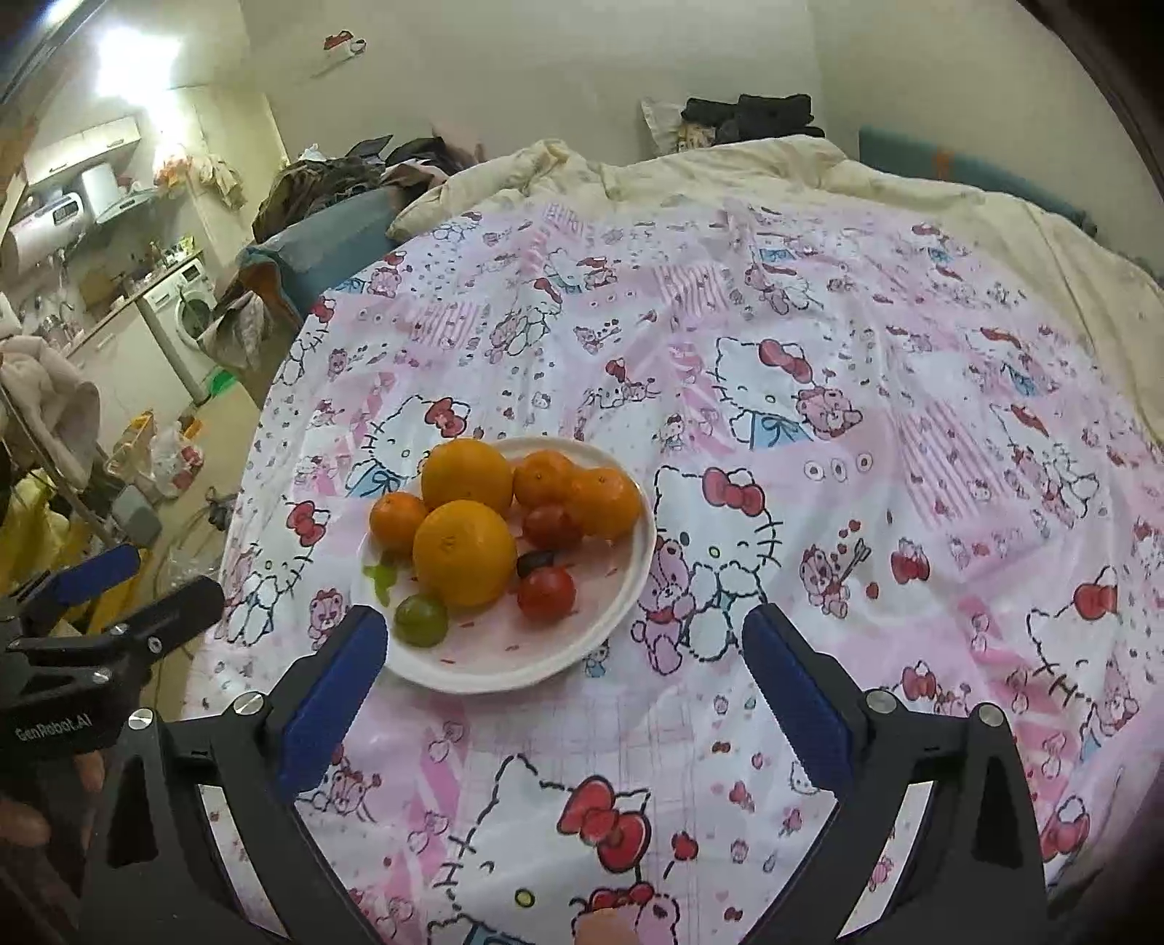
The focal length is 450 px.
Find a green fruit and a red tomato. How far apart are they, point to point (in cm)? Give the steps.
Green fruit: pixel (422, 618), depth ≈ 24.1 cm
Red tomato: pixel (547, 589), depth ≈ 24.3 cm
Offset in the image plane ≈ 7.4 cm
Depth offset = 24.3 - 24.1 = 0.2 cm
Total distance = √(offset in the image plane² + depth offset²) = √(7.4² + 0.2²) = 7.4 cm
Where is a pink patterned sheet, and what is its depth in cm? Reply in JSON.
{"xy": [863, 435], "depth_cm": 27.0}
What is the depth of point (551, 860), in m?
0.140
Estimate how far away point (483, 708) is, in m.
0.220
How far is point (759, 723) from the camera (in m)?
0.172
